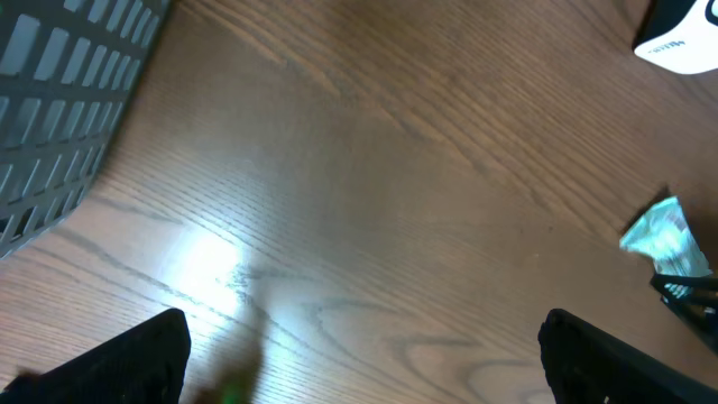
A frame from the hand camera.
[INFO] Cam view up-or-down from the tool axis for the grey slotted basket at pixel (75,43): Up.
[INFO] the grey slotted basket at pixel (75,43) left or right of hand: Left.
